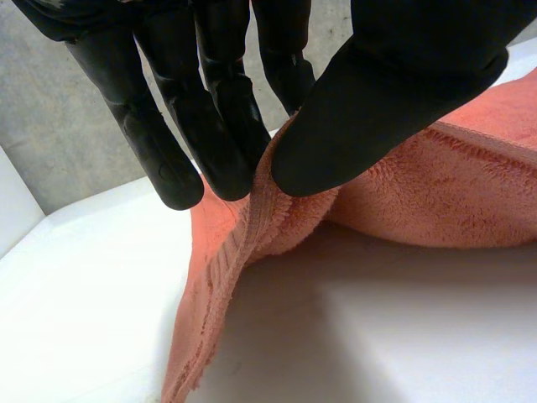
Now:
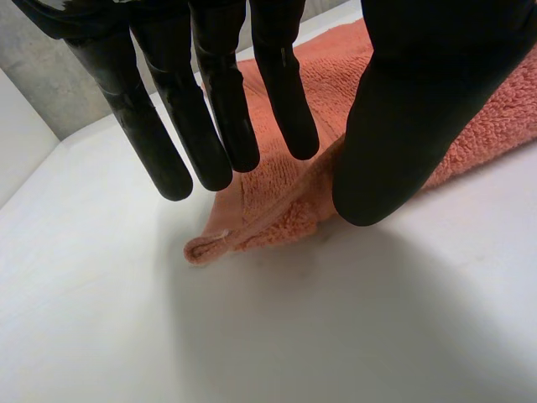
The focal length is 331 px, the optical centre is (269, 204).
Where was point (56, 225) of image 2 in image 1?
[15, 324]
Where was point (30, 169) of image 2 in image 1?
[7, 246]
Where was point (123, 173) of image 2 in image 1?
[95, 269]
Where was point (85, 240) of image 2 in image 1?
[39, 349]
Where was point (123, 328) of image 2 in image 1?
out of view
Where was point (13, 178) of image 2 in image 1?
out of view
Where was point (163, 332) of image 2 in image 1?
out of view
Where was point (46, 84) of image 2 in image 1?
[42, 162]
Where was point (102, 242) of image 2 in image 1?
[56, 355]
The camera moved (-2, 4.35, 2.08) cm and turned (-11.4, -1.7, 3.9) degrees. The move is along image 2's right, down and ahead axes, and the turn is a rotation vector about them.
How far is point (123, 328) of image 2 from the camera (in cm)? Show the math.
In image 1: out of view, so can't triangulate
Depth ≈ 17.1 cm
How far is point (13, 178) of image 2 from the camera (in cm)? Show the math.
In image 1: out of view, so can't triangulate
Depth ≈ 45.5 cm
